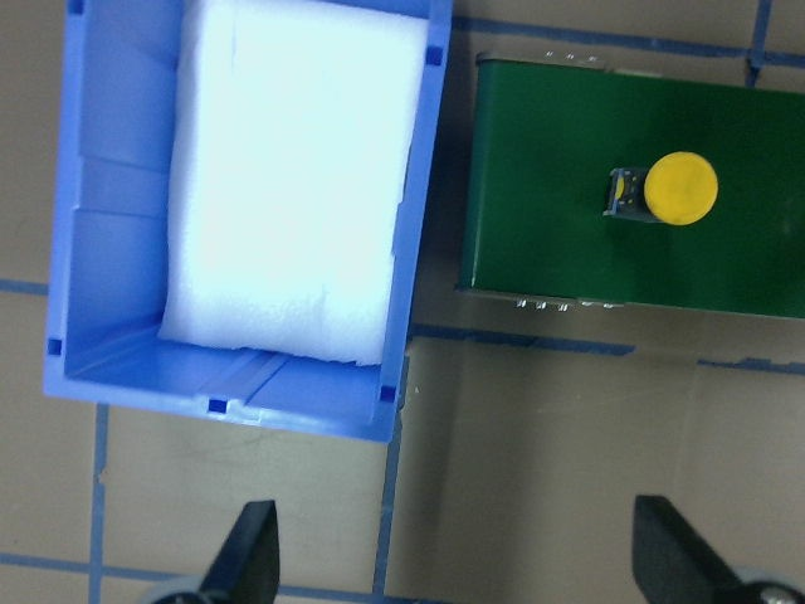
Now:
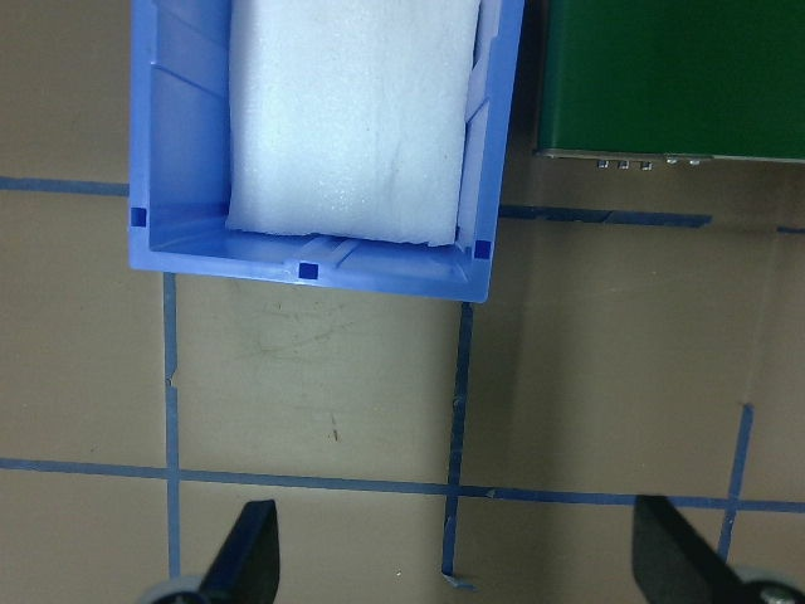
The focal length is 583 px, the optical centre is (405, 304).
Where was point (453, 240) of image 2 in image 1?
[379, 361]
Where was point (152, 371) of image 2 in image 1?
[82, 467]
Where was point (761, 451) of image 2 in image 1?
hidden
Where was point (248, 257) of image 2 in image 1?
[164, 384]
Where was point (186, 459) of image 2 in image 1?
[110, 556]
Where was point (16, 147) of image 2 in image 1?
out of view
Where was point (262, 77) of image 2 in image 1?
[201, 199]
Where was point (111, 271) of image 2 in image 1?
hidden
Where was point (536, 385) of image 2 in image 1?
[461, 500]
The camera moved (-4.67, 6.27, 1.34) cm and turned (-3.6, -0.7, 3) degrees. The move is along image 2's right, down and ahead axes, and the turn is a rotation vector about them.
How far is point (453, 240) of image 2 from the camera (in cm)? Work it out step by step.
Same point in image 1: (379, 361)
Lens distortion: small
Without the rotation = (379, 361) rotated by (3.6, 0.7, -3) degrees = (388, 325)
Parallax in y = 325 - 240 = 85 px
Pixels from centre = 325 - 304 = 21 px
Depth = (focal length · move down - pixels from centre · move ahead) / parallax = (583 · 6.27 - 21 · 1.34) / 85 = (3655.41 - 28.14) / 85 = 3627.27 / 85 = 42.7 cm
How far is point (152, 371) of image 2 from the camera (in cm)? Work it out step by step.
Same point in image 1: (82, 467)
Lens distortion: small
Without the rotation = (82, 467) rotated by (3.6, 0.7, -3) degrees = (104, 443)
Parallax in y = 443 - 371 = 72 px
Pixels from centre = 443 - 304 = 139 px
Depth = (focal length · move down - pixels from centre · move ahead) / parallax = (583 · 6.27 - 139 · 1.34) / 72 = (3655.41 - 186.26) / 72 = 3469.15 / 72 = 48.2 cm
